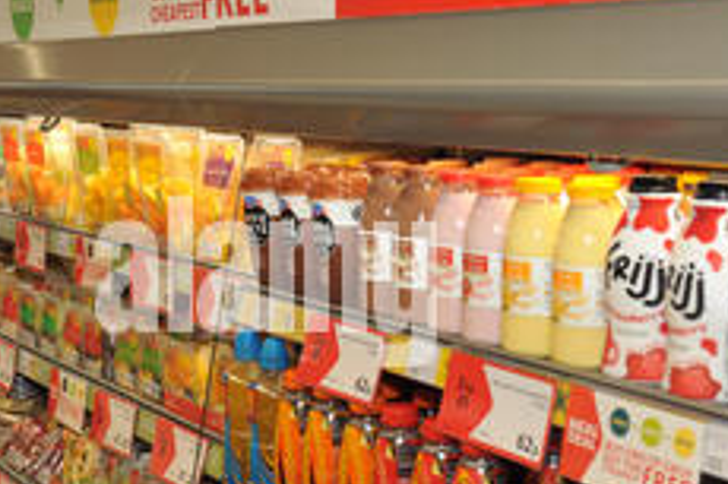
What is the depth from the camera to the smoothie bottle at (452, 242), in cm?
158.4
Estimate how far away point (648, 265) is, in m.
1.322
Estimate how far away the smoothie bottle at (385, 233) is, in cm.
171.8
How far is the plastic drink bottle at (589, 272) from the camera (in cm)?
140.1
